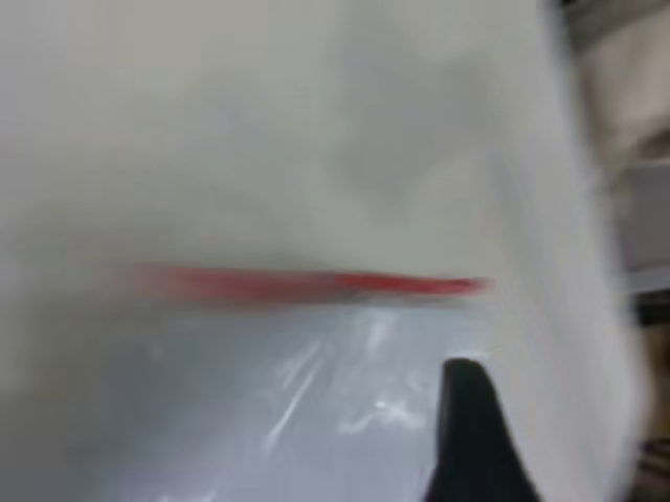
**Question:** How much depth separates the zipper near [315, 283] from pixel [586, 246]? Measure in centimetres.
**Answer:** ~41.4 cm

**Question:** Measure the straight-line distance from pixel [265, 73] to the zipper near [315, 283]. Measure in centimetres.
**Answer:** ~10.8 cm

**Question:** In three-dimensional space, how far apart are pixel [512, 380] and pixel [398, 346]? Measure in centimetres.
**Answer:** ~16.2 cm

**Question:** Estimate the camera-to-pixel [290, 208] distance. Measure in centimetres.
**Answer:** ~31.8 cm

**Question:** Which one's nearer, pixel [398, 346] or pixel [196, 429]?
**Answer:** Pixel [196, 429]

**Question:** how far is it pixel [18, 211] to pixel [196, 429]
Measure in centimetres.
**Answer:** ~10.1 cm

